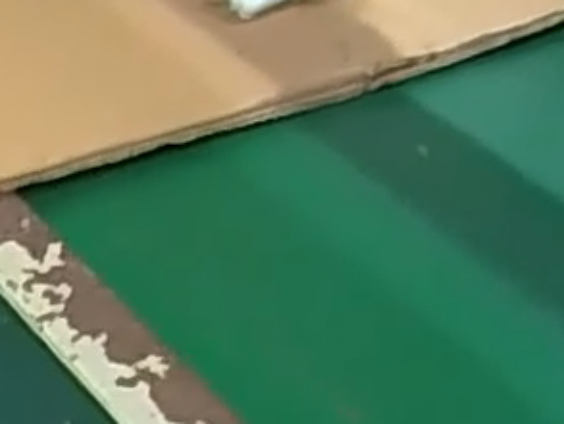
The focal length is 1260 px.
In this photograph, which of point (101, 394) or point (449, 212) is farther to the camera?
point (449, 212)

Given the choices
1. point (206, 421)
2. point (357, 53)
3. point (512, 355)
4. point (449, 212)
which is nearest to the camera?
point (206, 421)

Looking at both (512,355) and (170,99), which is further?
(170,99)

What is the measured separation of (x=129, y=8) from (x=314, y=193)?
14.6 centimetres

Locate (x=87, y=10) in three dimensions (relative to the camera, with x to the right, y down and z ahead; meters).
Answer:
(-0.102, -0.105, 0.662)

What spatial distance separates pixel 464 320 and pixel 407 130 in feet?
0.497

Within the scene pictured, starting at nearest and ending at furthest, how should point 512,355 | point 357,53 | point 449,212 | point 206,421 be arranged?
1. point 206,421
2. point 512,355
3. point 449,212
4. point 357,53

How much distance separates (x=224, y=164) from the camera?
0.615 meters

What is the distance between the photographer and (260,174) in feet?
2.002

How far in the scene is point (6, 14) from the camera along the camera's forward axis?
0.663 meters

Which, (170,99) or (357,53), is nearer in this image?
(170,99)

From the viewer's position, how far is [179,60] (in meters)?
0.631

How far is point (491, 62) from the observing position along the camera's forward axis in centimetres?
74.7

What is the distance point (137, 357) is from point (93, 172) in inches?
5.11

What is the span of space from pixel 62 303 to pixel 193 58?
17.7cm

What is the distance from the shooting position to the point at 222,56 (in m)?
0.640

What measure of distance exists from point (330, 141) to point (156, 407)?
22.1 centimetres

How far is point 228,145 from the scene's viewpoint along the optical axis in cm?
62.9

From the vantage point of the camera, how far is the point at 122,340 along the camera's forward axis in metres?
0.494

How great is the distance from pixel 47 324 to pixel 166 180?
4.81 inches

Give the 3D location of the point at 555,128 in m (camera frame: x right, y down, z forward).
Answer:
(0.152, -0.046, 0.747)

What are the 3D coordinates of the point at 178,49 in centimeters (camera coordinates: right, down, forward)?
(-5.3, -8.1, 63.8)

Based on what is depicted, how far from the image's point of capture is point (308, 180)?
615 millimetres
